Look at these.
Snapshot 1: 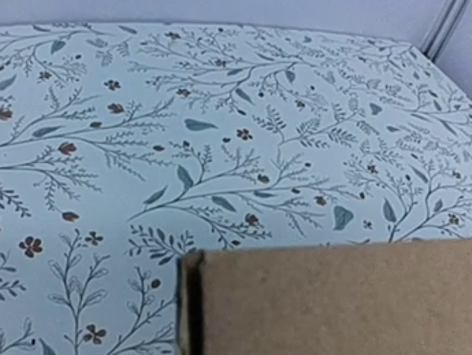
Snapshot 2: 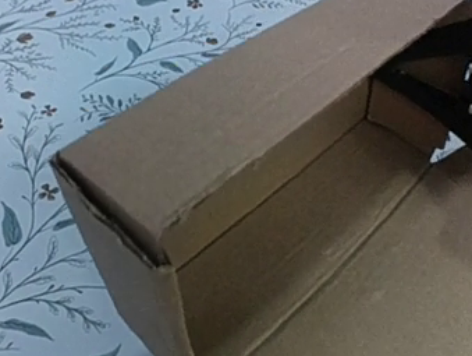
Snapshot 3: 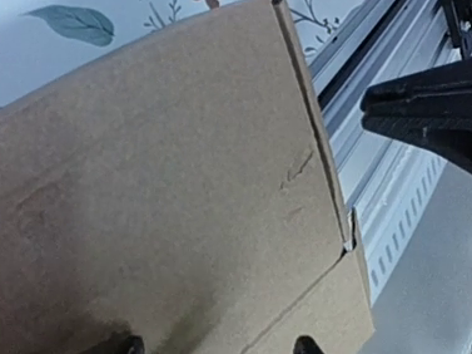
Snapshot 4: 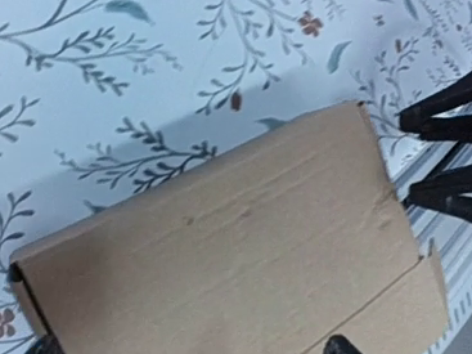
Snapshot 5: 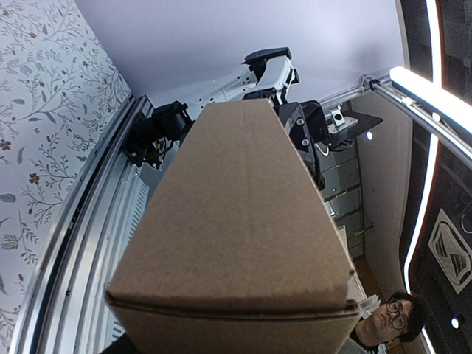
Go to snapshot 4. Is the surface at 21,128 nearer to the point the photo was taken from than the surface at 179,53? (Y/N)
Y
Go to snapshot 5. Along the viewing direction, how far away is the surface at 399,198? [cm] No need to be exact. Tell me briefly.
Estimated at 341 cm.
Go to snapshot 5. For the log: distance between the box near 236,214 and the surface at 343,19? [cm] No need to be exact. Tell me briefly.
Straight line: 85 cm.
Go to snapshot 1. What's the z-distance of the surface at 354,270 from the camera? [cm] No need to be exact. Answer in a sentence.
It's about 6 cm away.
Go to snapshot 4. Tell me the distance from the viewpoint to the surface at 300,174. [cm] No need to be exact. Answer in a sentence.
I'd estimate 19 cm.
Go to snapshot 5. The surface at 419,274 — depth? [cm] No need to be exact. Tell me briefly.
Roughly 326 cm from the viewpoint.
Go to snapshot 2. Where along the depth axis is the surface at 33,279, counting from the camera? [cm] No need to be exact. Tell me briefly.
About 27 cm from the camera.
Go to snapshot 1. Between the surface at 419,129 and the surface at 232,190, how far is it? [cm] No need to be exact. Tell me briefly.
32 cm or so.
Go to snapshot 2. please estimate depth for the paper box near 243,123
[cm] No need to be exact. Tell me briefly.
13 cm or so.
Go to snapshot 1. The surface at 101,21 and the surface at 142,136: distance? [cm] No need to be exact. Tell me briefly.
approx 23 cm
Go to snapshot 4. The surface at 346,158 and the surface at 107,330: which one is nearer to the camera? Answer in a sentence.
That would be the surface at 107,330.
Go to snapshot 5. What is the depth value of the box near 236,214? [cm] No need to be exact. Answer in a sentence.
The depth is 6 cm.
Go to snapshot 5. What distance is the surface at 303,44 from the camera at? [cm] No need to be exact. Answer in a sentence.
It's about 70 cm away.
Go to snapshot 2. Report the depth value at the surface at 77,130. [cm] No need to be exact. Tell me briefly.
Looks like 34 cm.
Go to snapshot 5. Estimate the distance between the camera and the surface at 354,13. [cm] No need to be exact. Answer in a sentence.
It's 64 cm away.
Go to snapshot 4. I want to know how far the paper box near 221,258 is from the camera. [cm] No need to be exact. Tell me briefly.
Approximately 17 cm.
